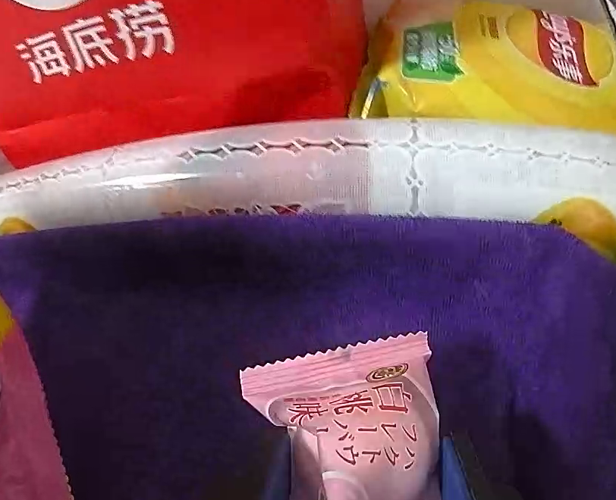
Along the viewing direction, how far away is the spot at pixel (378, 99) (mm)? approx. 198 mm
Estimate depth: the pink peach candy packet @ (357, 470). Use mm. approx. 99 mm
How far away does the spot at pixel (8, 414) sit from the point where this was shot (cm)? approx. 13.6 cm
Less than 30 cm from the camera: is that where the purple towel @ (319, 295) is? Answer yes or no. yes
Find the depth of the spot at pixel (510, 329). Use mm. approx. 138 mm
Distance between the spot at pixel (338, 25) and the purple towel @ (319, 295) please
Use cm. approx. 11.3 cm
